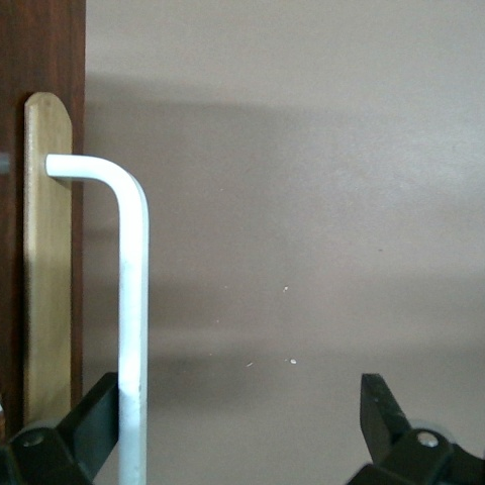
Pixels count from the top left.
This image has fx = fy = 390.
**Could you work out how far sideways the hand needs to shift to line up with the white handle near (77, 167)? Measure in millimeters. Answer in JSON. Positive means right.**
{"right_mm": -56}

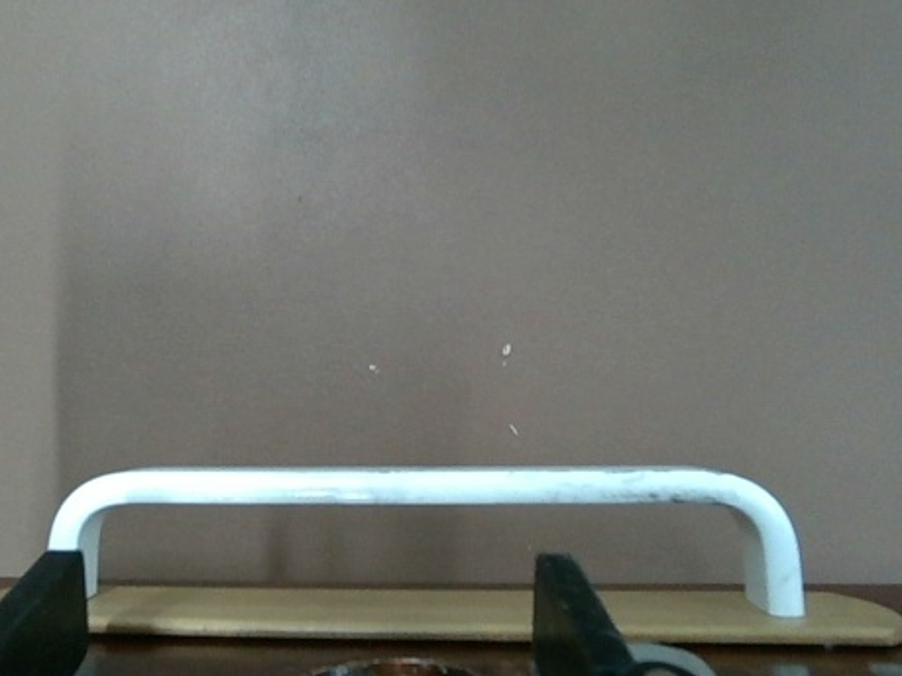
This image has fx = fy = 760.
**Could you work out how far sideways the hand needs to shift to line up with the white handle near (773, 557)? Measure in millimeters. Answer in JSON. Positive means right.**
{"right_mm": 110}

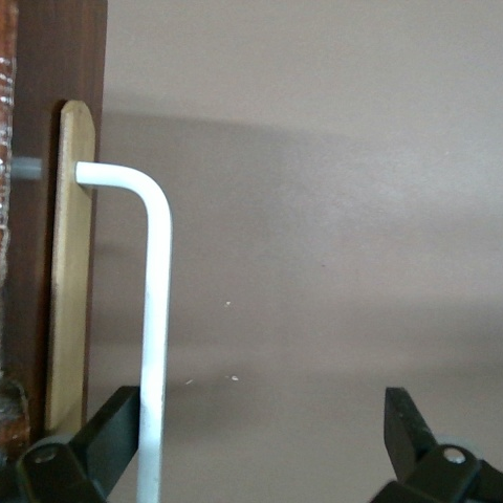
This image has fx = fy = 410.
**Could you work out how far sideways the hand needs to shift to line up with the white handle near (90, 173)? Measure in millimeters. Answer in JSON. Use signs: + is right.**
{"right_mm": -58}

